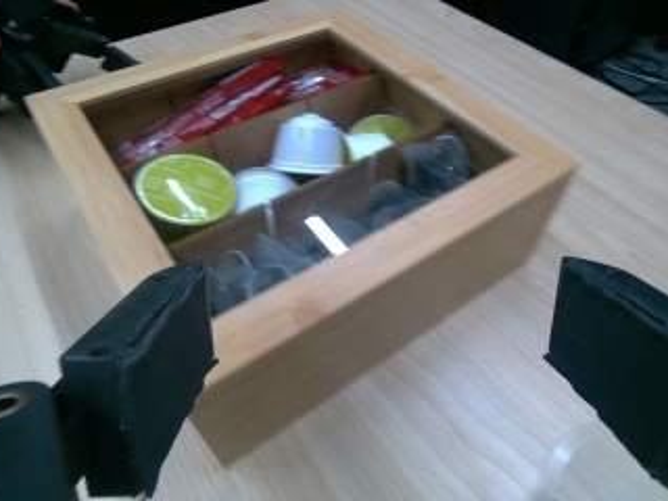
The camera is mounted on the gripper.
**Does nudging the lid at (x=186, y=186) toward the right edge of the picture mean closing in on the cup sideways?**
yes

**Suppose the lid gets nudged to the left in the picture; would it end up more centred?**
no

